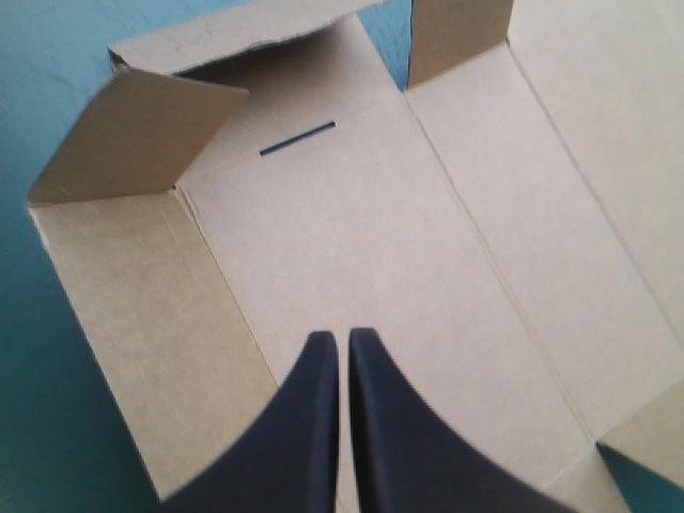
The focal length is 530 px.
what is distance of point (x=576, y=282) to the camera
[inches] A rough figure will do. 16 in
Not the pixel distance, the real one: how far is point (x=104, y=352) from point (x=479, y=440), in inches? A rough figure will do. 9 in
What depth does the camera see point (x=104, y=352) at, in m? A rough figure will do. 0.24 m
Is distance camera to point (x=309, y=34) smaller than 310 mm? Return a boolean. false
